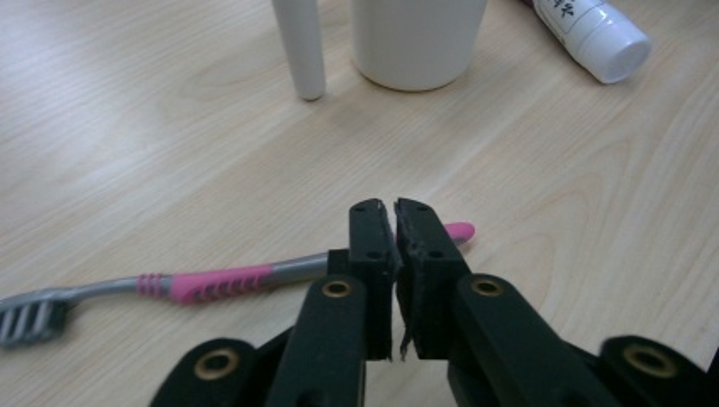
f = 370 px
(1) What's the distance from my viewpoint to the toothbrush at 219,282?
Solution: 13.6 centimetres
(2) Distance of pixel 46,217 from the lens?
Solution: 16.2 centimetres
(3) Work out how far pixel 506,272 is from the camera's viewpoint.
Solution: 14.3 centimetres
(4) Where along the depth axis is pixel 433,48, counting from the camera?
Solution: 17.9 centimetres
